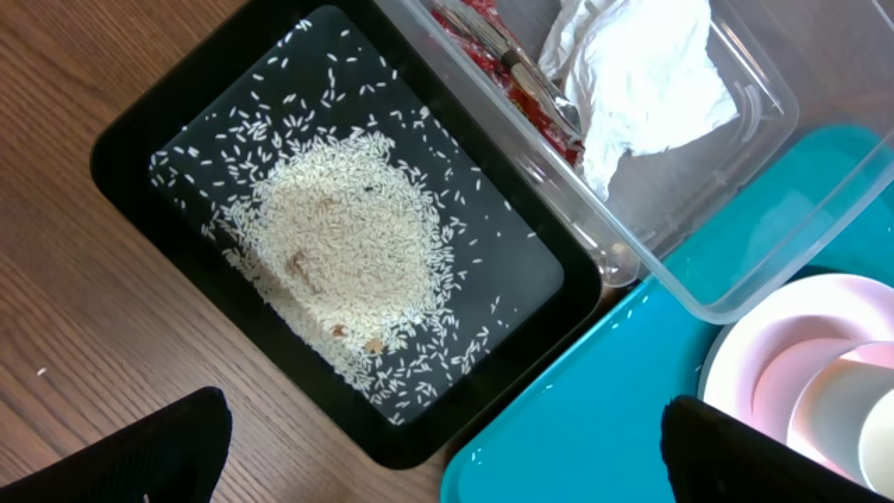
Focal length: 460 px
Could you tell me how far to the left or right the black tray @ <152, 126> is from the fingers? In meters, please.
0.182 meters to the left
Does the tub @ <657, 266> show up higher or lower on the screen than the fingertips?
higher
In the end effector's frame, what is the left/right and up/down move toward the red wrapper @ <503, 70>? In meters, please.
0.033 meters to the right, 0.051 meters up
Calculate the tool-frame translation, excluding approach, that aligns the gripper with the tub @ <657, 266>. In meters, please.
0.125 meters to the right, 0.054 meters down
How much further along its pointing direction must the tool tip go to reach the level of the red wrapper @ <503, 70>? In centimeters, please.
approximately 22.6 centimeters
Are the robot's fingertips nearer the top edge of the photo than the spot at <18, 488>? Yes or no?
yes
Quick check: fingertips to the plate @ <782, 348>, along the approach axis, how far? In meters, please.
approximately 0.198 meters
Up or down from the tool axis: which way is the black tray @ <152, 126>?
up
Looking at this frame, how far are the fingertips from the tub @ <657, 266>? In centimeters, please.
approximately 21.7 centimeters
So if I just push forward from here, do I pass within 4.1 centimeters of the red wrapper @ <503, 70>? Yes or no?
no
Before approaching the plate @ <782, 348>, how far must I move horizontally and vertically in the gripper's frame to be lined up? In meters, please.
0.247 meters to the right, 0.138 meters down
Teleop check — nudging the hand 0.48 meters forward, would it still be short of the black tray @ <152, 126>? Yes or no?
no
